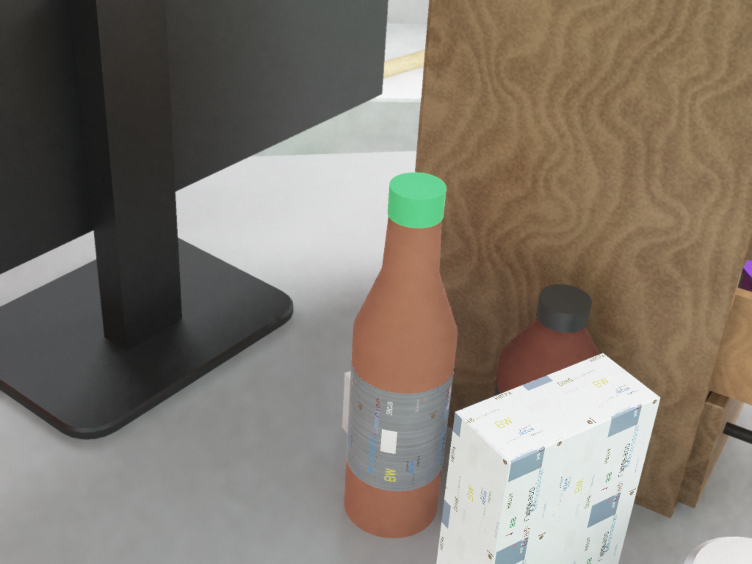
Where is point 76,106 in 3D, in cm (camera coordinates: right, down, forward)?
(-19.5, -11.4, 71.3)

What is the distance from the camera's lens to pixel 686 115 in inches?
22.71

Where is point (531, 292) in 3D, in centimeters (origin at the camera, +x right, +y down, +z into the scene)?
(9.6, 0.7, 68.0)

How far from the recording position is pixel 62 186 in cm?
73.1

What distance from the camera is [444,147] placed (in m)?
0.663

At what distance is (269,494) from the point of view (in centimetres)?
70.5

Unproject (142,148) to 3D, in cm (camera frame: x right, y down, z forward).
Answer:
(-15.7, -9.0, 73.9)

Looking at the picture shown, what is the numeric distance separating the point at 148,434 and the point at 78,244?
0.849 ft

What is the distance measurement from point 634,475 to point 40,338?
18.34 inches

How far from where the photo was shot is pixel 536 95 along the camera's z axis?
61.6cm

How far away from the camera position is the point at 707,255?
608 millimetres

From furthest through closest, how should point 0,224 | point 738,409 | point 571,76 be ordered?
point 738,409 → point 0,224 → point 571,76

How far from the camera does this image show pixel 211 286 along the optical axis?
88.1cm

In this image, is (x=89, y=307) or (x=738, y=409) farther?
(x=89, y=307)

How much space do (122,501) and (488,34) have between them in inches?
14.33

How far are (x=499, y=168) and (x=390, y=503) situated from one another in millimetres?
211

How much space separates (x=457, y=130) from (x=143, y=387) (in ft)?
0.961

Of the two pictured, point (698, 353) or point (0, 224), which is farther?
point (0, 224)

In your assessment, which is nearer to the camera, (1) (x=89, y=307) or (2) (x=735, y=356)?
(2) (x=735, y=356)

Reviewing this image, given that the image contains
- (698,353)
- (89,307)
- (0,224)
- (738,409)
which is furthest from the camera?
(89,307)

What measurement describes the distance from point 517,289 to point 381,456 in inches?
5.33

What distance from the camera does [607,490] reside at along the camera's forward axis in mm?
534

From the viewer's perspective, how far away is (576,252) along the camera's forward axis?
2.133 feet
